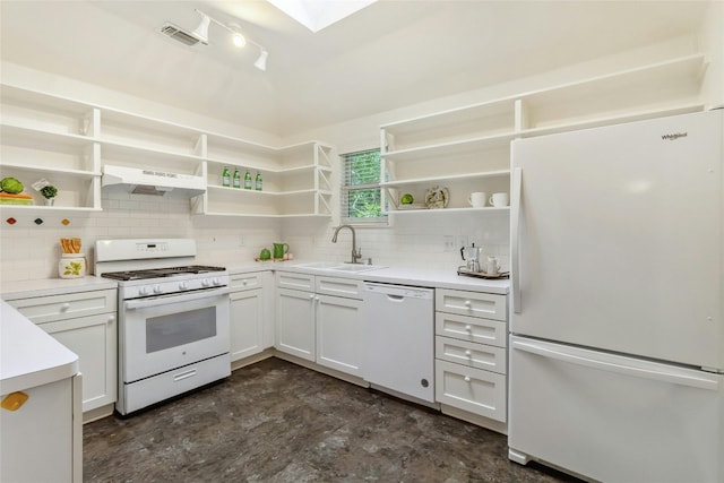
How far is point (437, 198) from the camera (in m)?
3.14
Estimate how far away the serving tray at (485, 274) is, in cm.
262.0
